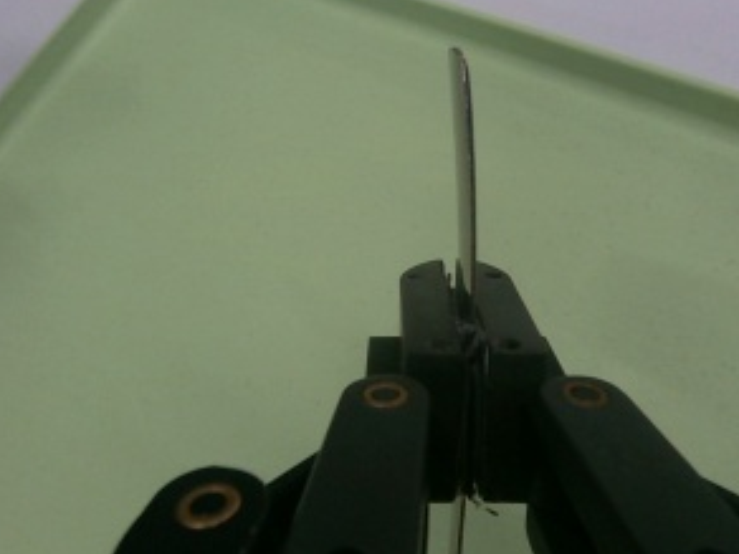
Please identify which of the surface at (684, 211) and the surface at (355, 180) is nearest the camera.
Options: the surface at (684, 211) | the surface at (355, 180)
the surface at (684, 211)
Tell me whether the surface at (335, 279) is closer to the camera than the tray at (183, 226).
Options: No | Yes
Yes
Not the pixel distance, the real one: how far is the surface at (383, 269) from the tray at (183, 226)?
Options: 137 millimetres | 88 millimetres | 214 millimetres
88 millimetres
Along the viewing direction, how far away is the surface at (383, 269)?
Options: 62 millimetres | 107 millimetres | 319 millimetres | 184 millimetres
184 millimetres
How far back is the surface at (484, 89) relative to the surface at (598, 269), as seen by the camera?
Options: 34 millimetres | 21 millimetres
34 millimetres
